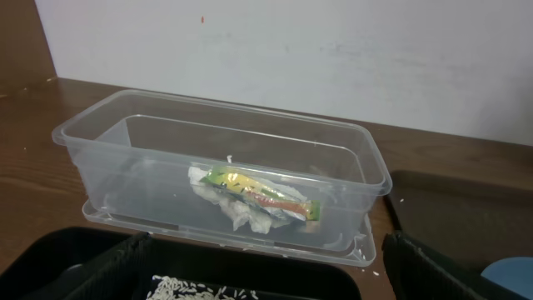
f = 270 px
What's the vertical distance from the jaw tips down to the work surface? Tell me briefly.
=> To bring its tips level with the work surface, the hand must descend 171 millimeters.
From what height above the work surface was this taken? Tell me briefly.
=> The lens's height over the work surface is 251 millimeters.
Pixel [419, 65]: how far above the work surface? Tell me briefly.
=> Measured up from the work surface, pixel [419, 65] is at 135 millimeters.
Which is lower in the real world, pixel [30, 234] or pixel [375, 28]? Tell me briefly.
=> Of pixel [30, 234] and pixel [375, 28], pixel [30, 234] is lower.
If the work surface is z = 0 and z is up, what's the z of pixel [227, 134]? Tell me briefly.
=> Relative to the work surface, the height of pixel [227, 134] is 61 millimeters.
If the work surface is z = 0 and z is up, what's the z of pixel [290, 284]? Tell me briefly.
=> Measured up from the work surface, pixel [290, 284] is at 18 millimeters.
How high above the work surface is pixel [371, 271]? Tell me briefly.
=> Relative to the work surface, the height of pixel [371, 271] is 0 millimeters.
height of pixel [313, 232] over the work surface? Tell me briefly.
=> Relative to the work surface, the height of pixel [313, 232] is 29 millimeters.
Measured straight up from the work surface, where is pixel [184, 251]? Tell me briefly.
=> Measured up from the work surface, pixel [184, 251] is at 37 millimeters.
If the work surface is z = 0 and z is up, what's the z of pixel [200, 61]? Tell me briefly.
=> Relative to the work surface, the height of pixel [200, 61] is 81 millimeters.
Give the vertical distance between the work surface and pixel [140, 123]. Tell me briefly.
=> Relative to the work surface, the height of pixel [140, 123] is 65 millimeters.
